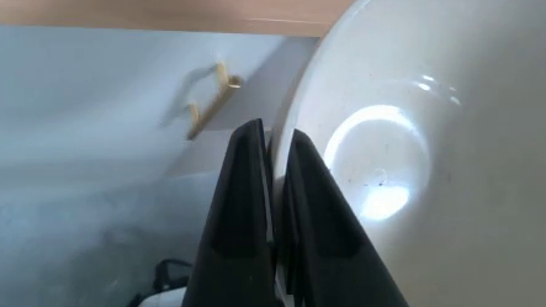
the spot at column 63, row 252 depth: 0.813 m
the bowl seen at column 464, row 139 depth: 0.173 m
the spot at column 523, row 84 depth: 0.160 m
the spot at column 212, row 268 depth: 0.073 m
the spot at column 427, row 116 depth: 0.170 m
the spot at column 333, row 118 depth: 0.154 m
